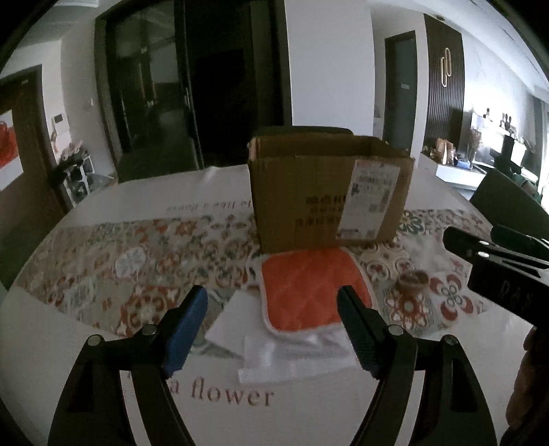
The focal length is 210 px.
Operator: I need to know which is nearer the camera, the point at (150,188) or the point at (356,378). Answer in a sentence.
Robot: Measured from the camera, the closer of the point at (150,188) and the point at (356,378) is the point at (356,378).
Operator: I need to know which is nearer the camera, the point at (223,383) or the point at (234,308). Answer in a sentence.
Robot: Measured from the camera, the closer of the point at (223,383) and the point at (234,308) is the point at (223,383).
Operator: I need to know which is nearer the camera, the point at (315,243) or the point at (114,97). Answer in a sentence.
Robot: Measured from the camera, the closer of the point at (315,243) and the point at (114,97) is the point at (315,243).
